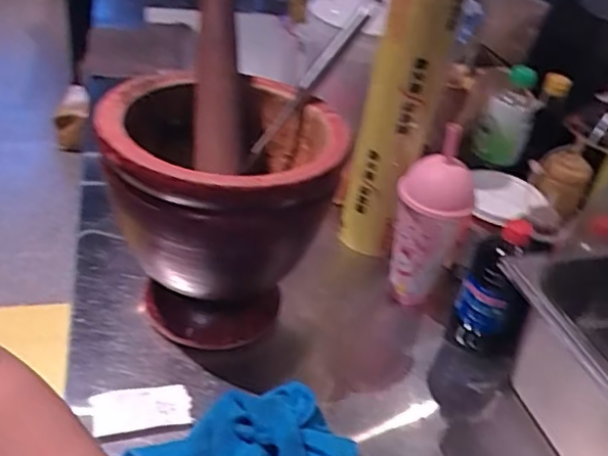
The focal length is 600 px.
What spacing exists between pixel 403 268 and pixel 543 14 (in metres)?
0.504

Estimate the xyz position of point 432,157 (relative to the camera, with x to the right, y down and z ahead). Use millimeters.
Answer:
(140, -77, 659)

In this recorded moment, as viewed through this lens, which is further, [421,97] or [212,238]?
[421,97]

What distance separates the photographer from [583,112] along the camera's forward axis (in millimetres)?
839

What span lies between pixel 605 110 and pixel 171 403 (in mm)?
650

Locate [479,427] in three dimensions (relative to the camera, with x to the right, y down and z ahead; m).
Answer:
(0.185, 0.211, 0.637)

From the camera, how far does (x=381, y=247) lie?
817 mm

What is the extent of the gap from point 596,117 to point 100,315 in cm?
69.0

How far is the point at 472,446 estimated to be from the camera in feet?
2.039

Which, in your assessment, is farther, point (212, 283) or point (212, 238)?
point (212, 283)

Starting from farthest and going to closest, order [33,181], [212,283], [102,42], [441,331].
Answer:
[33,181] > [102,42] > [441,331] > [212,283]

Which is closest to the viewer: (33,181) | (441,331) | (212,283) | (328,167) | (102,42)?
(328,167)

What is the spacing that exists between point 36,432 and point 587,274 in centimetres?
54.1

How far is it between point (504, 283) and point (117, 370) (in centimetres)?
41.1

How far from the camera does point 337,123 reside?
59.9 centimetres

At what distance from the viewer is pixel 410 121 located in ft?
2.262

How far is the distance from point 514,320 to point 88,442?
470 mm

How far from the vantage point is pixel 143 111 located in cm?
60.7

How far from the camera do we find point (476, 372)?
68.9 centimetres

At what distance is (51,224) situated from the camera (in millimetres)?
1995

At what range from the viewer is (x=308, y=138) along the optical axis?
0.634m

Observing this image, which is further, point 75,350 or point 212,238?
point 75,350

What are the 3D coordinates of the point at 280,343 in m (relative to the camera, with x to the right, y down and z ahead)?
(-0.027, 0.135, 0.705)
